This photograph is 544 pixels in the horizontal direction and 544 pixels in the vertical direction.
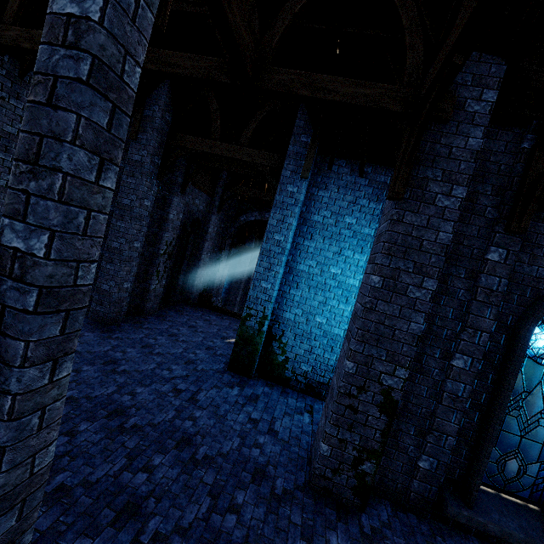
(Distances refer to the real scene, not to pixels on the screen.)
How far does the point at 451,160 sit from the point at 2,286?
5.73m

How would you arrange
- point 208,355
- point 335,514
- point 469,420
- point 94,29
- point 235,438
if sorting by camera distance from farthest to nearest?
point 208,355 → point 235,438 → point 469,420 → point 335,514 → point 94,29

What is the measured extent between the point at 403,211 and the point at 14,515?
5702mm

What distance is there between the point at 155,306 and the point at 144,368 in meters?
4.93

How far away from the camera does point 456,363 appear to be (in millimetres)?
4789

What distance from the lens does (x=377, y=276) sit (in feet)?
15.1

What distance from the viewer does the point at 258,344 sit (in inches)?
326

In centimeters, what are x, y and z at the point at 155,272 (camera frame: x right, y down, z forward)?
(-475, 2, 1105)

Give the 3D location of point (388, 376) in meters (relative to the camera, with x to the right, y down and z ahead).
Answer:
(1.96, 1.76, 4.59)

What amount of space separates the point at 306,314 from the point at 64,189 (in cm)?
714

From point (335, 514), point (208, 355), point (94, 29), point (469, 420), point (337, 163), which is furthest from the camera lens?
point (208, 355)

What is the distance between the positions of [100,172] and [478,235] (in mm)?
5627

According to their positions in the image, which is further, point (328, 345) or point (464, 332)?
point (328, 345)

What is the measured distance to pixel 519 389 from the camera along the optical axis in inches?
197

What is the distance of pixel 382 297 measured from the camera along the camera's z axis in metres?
4.59

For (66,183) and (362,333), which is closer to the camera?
(66,183)

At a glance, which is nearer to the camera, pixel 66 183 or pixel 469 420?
pixel 66 183

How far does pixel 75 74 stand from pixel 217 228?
1472 centimetres

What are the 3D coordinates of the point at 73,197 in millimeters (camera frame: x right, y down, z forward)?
(-1424, -534, 1951)

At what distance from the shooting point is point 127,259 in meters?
9.30

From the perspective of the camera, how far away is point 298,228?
8.33 meters

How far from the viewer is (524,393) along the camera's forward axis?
5.00 metres

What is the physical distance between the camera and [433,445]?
4.87 metres
